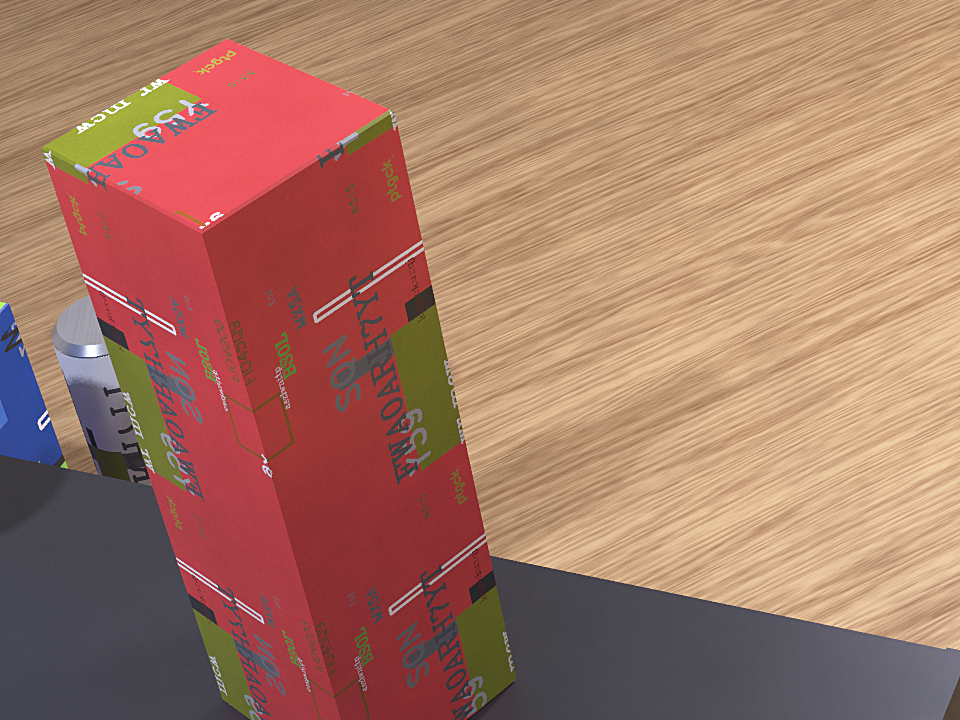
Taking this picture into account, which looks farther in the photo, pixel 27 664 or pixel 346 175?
pixel 27 664

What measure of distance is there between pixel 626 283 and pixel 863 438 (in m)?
0.197

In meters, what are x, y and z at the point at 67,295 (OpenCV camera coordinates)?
(-0.251, -0.039, 1.396)

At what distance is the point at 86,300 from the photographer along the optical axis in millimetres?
1148

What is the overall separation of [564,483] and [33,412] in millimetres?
284

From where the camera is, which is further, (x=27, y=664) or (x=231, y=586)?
(x=27, y=664)

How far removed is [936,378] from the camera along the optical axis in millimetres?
1204

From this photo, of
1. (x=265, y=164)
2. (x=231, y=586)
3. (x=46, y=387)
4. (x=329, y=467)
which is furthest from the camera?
(x=46, y=387)

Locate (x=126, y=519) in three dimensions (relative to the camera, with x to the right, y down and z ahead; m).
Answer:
(-0.132, 0.059, 0.852)

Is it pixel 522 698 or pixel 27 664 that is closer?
pixel 522 698

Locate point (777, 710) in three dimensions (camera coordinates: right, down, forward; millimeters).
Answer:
(94, 111, 726)

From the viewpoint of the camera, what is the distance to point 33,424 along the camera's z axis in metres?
1.056

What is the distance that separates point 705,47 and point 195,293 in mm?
940

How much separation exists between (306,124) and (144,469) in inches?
22.31

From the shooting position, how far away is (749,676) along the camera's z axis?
74.0cm

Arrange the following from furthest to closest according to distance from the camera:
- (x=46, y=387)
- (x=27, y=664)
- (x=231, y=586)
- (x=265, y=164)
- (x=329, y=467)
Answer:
(x=46, y=387)
(x=27, y=664)
(x=231, y=586)
(x=329, y=467)
(x=265, y=164)

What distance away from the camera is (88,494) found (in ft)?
2.846

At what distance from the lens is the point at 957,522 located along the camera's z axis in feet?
3.662

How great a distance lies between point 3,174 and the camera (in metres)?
1.521

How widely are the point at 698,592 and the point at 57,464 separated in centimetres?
31.2

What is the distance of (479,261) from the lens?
4.443 ft

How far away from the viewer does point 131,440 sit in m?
1.149

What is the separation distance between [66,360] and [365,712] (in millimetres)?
465
